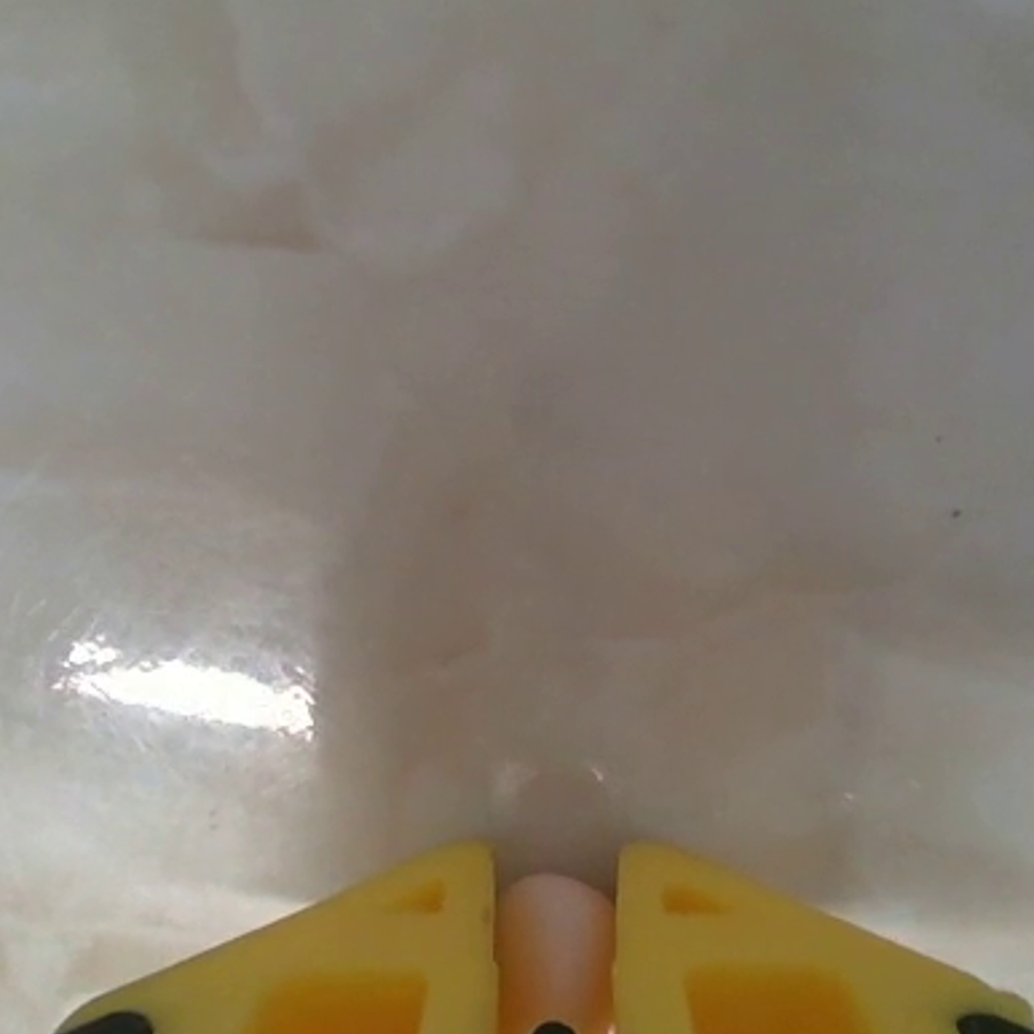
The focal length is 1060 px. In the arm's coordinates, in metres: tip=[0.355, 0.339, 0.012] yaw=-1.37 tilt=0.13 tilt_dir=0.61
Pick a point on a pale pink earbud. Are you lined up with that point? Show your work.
Pale pink earbud: pixel (553, 973)
Where the gripper would land: (559, 899)
Error right in the picture ≈ 0.000 m
Error up in the picture ≈ -0.002 m
Picture right, in the arm's axes = (cos(yaw), sin(yaw)) = (cos(-1.37), sin(-1.37)) = (0.199, -0.980)
Picture up, in the arm's axes = (-sin(yaw), cos(yaw)) = (0.980, 0.199)
Move = error right * picture right + error up * picture up = 0.000 * (0.199, -0.980) + (-0.002) * (0.980, 0.199) = (-0.002, 0.000) m
Target = tip + move = (0.355, 0.339) + (-0.002, 0.000) = (0.353, 0.339) m
Distance to move = sqrt((-0.002)^2 + 0.000^2) = 0.002 m
Lined up (within 0.02 m)? 0.002 < 0.02, so yes
